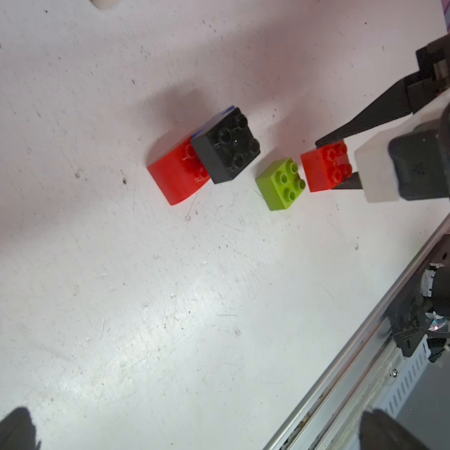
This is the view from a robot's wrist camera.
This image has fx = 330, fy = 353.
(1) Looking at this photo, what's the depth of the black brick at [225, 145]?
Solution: 20.4 centimeters.
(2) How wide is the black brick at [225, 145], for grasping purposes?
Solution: 3.7 centimeters.
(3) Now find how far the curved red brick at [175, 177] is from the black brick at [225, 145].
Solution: 4.3 centimeters.
